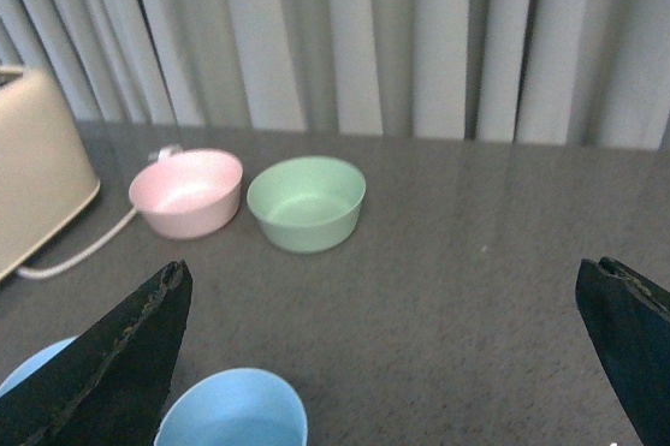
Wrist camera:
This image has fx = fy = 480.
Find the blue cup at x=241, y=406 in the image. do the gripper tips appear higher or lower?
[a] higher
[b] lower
a
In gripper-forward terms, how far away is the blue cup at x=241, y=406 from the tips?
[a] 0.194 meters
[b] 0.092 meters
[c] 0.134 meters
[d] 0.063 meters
b
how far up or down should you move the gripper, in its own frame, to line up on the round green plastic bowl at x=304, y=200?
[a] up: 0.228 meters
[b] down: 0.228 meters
b
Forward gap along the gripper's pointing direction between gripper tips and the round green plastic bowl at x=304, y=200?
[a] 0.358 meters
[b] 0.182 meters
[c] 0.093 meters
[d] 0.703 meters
a
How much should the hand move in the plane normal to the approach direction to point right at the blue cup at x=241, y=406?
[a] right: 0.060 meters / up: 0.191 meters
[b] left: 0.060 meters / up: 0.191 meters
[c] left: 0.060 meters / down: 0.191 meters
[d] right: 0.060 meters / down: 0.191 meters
c
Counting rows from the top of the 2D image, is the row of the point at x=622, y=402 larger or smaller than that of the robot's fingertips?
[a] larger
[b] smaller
a
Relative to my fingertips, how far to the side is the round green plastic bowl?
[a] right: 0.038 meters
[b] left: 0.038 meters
b
